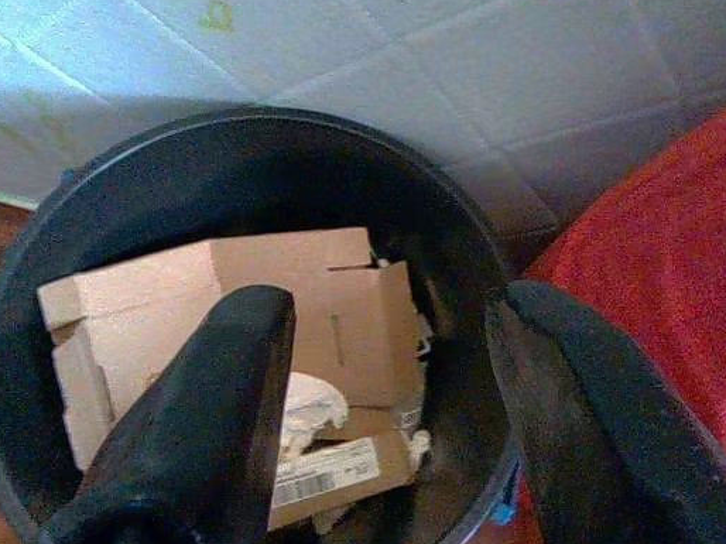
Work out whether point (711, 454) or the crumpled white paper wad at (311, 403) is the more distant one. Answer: The crumpled white paper wad at (311, 403) sits farther back.
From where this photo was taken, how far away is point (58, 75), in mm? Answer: It's roughly 389 millimetres from the lens.
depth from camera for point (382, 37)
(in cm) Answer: Estimated at 30.4 centimetres.
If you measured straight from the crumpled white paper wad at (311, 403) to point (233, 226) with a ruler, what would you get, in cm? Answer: Around 14.9 centimetres.
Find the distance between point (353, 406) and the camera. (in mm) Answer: About 436 millimetres from the camera.
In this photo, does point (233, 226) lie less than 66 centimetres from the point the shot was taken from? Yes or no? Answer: Yes
